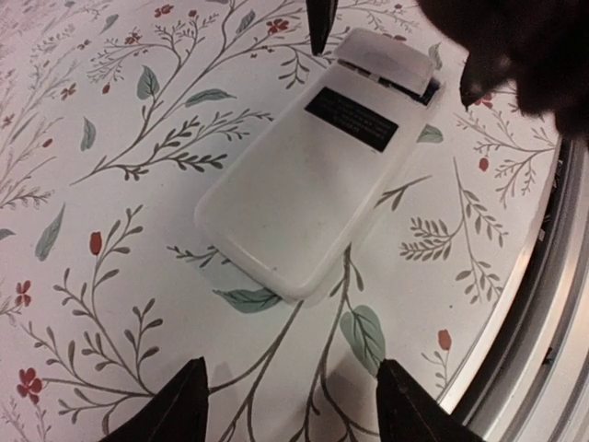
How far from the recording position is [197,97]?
15.3 centimetres

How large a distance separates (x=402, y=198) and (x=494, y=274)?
55 mm

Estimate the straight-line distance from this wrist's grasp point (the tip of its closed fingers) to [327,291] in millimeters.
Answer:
35

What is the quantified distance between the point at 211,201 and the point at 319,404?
85 millimetres

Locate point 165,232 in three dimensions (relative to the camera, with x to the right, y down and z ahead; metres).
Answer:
(-0.054, 0.007, 0.127)

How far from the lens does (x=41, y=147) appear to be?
147 mm

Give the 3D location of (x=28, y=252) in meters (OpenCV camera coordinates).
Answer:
(-0.138, 0.019, 0.124)

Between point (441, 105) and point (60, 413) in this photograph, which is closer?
point (60, 413)

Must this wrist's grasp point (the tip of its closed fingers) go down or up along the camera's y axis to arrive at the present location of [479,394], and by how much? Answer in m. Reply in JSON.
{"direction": "down", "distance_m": 0.023}

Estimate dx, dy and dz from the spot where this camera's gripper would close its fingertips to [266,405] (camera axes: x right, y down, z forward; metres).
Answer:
(-0.010, 0.018, 0.008)

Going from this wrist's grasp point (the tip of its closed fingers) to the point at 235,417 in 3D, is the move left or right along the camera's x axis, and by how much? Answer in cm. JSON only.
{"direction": "left", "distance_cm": 2.2}

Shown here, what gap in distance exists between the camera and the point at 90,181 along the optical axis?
137 millimetres

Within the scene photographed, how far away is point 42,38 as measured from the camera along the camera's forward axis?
19.7 cm

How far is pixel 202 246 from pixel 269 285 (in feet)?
0.124

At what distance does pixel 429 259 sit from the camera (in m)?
0.120

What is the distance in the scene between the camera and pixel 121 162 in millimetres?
140

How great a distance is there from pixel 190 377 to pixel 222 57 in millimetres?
163

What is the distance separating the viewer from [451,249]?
121 mm

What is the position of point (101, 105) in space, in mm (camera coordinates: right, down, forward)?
(-113, -66, 155)

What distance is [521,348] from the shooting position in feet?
0.346

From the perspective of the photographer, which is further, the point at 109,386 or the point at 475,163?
the point at 475,163

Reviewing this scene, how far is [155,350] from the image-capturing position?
109mm

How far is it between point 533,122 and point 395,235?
12.5 centimetres

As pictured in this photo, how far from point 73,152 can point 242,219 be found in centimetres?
11.7

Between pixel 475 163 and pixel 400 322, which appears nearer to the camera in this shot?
pixel 400 322
